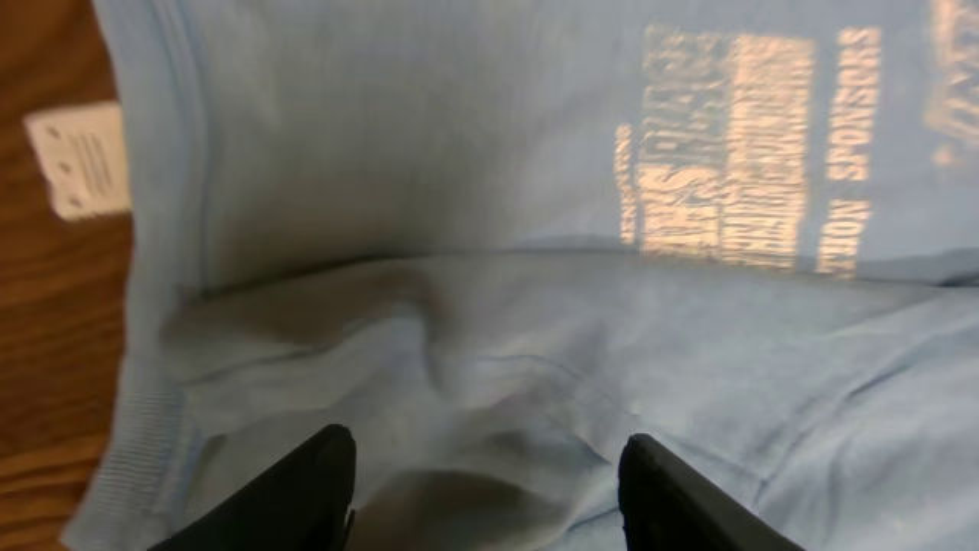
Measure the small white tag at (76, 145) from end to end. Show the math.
Actual size: about 2.8 cm
Endpoints: (70, 105), (89, 217)
Apparent size = sqrt((89 - 70)^2 + (217 - 105)^2) = 114 px
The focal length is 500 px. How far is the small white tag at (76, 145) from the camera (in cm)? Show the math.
Depth = focal length * actual size / apparent size = 500 * 2.8 / 114 = 12.3 cm
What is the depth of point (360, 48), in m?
0.13
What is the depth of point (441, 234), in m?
0.14
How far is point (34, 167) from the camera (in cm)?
12.6
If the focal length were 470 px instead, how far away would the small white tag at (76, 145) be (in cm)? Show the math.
Depth = focal length * actual size / apparent size = 470 * 2.8 / 114 = 11.5 cm
